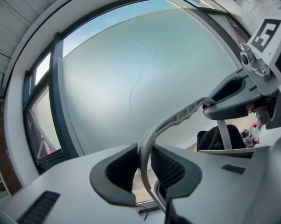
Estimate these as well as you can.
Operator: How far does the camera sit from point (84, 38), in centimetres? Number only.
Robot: 58.0
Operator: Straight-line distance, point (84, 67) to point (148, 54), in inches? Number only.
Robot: 21.0
